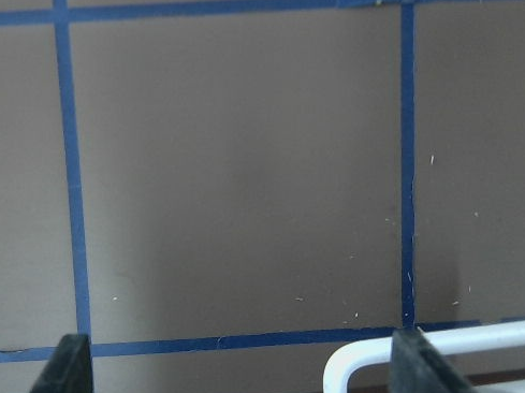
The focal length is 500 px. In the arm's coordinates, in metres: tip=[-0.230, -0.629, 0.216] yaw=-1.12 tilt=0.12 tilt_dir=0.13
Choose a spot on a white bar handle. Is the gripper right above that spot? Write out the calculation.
White bar handle: at (372, 351)
Spot straight below the gripper: (216, 243)
Offset right in the picture ≈ 0.064 m
Offset up in the picture ≈ -0.030 m
Picture right, in the arm's axes = (cos(yaw), sin(yaw)) = (cos(-1.12), sin(-1.12)) = (0.436, -0.900)
Picture up, in the arm's axes = (-sin(yaw), cos(yaw)) = (0.900, 0.436)
Move = offset right × picture right + offset up × picture up = 0.064 × (0.436, -0.900) + (-0.030) × (0.900, 0.436) = (0.001, -0.071) m
Target = tip + move = (-0.230, -0.629) + (0.001, -0.071) = (-0.229, -0.700) m
Distance to move = √(0.001² + (-0.071)²) = 0.071 m
Lined up (within 0.02 m)? 0.071 ≥ 0.02, so no
